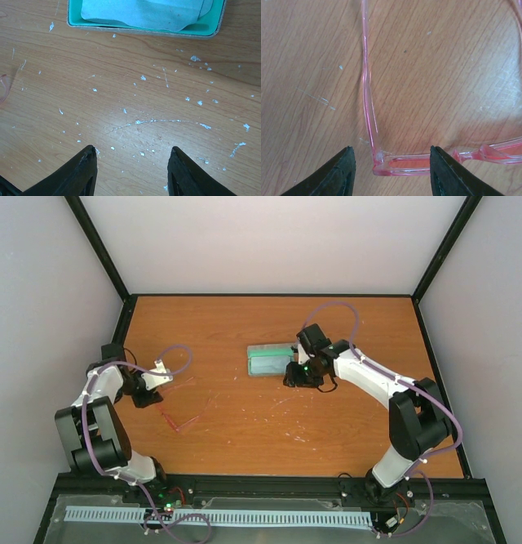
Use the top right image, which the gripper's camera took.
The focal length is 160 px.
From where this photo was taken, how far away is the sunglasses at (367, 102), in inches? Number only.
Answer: 5.9
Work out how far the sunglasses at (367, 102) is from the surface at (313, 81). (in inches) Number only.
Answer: 2.3
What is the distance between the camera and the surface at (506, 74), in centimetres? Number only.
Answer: 13.2
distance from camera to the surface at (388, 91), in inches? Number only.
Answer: 5.8
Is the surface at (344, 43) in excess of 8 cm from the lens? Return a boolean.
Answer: true
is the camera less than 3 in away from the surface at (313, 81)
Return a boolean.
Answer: false
